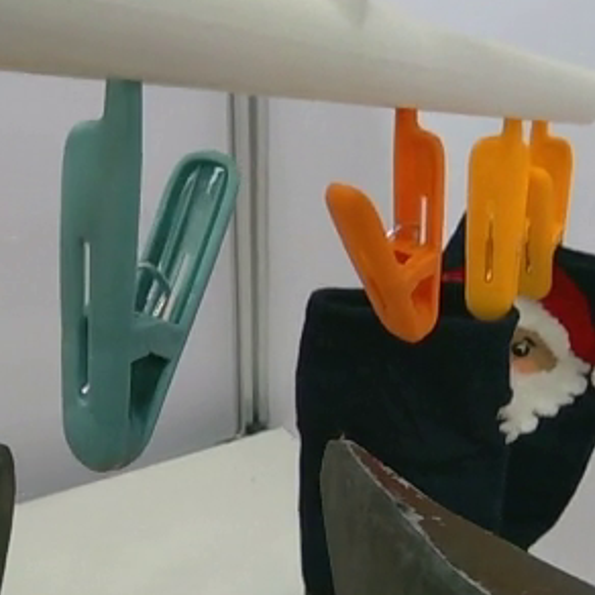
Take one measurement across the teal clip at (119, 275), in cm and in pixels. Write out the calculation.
Physical span ≈ 2.6 cm
Endpoints: (59, 272), (206, 281)
Span in pixels = √((206 - 59)² + (281 - 272)²) = 147 px
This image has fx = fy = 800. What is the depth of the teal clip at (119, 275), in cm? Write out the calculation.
Depth = focal length · physical span / span in pixels = 800 · 2.6 / 147 = 14.1 cm
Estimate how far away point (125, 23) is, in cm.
10.7
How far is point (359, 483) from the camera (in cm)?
12.3
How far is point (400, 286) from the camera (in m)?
0.213
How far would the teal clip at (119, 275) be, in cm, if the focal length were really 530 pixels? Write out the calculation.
Depth = focal length · physical span / span in pixels = 530 · 2.6 / 147 = 9.4 cm
